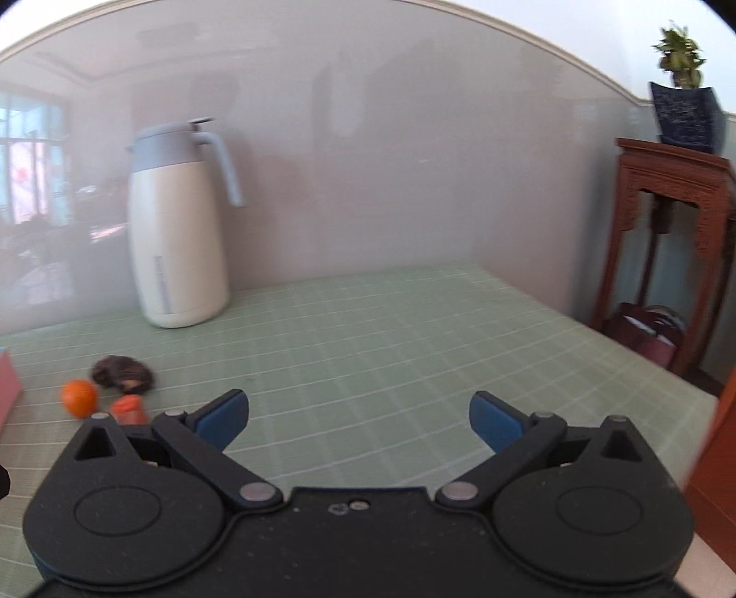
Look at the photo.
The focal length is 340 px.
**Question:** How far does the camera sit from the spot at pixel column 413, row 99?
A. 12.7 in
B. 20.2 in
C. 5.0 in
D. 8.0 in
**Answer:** B

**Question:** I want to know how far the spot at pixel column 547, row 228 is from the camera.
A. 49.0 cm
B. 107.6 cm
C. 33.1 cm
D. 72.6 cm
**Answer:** D

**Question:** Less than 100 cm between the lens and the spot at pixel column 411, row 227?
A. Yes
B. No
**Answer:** A

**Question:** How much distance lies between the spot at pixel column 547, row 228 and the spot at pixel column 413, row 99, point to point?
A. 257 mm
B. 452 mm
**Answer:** B

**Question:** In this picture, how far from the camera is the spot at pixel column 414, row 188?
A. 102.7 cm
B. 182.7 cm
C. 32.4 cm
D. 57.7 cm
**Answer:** D

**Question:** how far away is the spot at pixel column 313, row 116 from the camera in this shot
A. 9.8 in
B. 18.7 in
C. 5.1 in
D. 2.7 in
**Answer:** B

